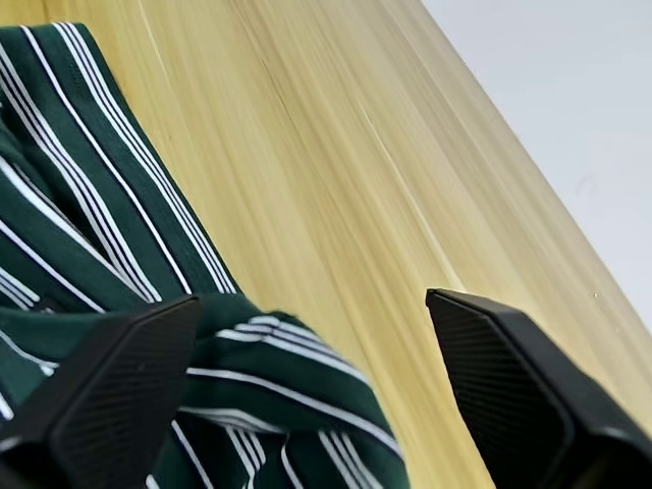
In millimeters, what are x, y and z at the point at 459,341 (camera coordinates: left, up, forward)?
(-35, -21, 81)

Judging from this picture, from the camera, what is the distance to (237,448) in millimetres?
133

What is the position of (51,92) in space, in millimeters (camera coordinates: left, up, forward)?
(143, 89, 159)

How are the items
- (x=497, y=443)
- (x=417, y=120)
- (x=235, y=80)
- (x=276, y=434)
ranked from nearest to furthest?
1. (x=497, y=443)
2. (x=276, y=434)
3. (x=235, y=80)
4. (x=417, y=120)

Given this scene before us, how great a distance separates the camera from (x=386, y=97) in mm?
368

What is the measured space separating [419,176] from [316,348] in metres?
0.24

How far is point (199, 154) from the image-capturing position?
198 millimetres

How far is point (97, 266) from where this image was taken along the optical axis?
5.43 inches

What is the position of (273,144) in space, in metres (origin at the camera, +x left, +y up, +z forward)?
(0.040, 0.091, 0.238)

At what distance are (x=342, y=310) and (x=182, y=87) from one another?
0.619 feet

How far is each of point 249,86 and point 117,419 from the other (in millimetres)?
258

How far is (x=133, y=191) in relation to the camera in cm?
16.3

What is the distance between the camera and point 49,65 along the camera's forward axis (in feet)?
0.53

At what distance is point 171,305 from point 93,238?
9.4 centimetres

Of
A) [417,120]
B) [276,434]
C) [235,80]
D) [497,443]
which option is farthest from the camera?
[417,120]

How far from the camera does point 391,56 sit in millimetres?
422

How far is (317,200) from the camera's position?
0.775ft

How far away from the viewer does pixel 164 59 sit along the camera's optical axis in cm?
21.5

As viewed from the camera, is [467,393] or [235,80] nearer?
[467,393]

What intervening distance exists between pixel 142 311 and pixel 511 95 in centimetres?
61.0

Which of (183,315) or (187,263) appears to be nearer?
(183,315)

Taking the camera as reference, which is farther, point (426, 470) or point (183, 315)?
point (426, 470)

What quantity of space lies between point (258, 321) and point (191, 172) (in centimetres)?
10.5
